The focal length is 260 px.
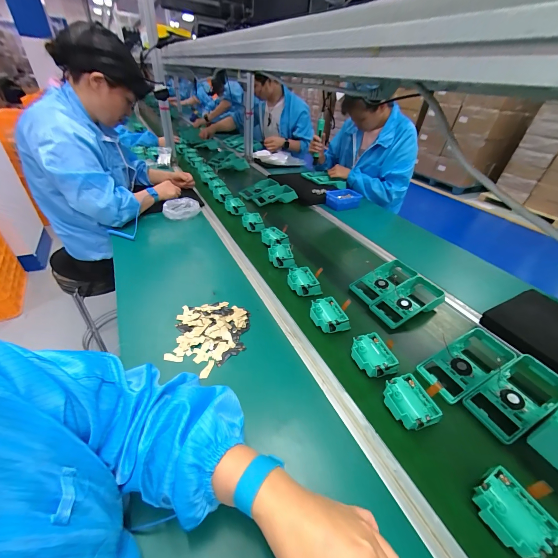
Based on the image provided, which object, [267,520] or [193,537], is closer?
[267,520]

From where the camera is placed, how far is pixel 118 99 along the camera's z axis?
0.80 metres

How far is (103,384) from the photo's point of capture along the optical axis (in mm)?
286

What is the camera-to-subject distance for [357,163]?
1315 mm

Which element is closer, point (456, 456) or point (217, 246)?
point (456, 456)

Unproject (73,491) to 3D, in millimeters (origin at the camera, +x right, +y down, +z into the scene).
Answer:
(-177, 182, 221)

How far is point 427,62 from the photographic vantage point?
228 millimetres

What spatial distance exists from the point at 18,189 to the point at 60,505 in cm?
189.5

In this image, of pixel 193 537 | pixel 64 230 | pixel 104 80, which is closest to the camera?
pixel 193 537

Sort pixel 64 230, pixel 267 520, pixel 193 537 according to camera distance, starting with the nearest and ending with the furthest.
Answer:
pixel 267 520, pixel 193 537, pixel 64 230

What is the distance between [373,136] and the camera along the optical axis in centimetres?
128.4

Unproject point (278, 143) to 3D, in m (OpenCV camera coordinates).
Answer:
(-0.001, -0.926, 1.757)

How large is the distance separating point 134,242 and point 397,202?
4.106 feet

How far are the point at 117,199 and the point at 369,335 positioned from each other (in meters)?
0.80

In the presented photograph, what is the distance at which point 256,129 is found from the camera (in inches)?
74.46

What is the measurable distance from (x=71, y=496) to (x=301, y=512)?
0.20m

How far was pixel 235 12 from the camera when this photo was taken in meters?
0.78

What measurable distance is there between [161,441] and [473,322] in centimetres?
69.6

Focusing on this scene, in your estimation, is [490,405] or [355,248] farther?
[355,248]

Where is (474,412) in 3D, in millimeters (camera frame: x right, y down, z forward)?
(334, 228, 439)

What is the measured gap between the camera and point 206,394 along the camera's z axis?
31.1 cm

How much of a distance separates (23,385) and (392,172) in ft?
4.58

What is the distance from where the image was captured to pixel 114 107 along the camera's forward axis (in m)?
0.81
